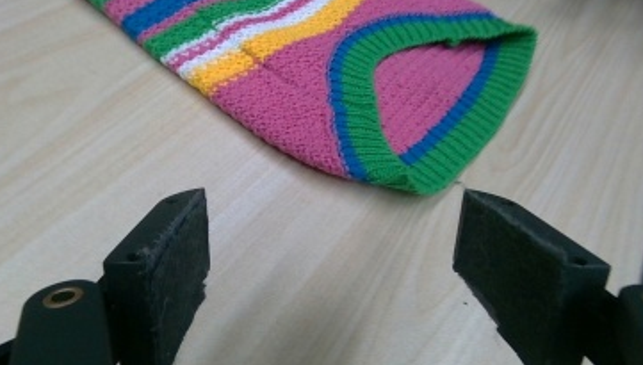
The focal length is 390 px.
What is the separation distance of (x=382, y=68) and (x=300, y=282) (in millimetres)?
122

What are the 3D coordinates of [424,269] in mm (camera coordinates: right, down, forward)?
(39, 33, 149)

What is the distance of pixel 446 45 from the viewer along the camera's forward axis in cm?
22.3

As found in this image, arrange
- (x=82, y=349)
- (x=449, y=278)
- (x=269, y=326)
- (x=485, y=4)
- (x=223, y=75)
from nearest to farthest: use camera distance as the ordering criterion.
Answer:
(x=82, y=349)
(x=269, y=326)
(x=449, y=278)
(x=223, y=75)
(x=485, y=4)

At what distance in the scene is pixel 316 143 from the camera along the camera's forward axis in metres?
0.161

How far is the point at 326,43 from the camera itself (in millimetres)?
199

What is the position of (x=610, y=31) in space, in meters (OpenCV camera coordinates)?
(0.190, -0.100, 0.267)

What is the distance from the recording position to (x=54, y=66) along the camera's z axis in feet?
0.557

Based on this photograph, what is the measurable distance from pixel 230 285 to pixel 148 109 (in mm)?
88

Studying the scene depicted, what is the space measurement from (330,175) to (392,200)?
28 mm

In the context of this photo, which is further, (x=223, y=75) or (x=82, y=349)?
(x=223, y=75)

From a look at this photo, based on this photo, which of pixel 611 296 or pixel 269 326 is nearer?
pixel 611 296

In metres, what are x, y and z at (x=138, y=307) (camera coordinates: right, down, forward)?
(-0.032, 0.022, 0.065)

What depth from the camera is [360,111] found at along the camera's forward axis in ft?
0.583

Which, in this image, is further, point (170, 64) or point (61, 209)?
point (170, 64)

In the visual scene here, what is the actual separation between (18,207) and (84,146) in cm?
3.3

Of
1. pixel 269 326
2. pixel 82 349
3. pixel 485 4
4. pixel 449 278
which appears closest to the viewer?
pixel 82 349

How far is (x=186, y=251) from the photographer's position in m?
0.081

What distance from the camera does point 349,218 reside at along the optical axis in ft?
0.510

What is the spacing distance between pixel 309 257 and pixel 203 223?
59 millimetres

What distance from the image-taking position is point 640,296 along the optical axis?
6.4cm

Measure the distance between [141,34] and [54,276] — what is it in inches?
4.64

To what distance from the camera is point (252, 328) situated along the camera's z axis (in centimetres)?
12.6
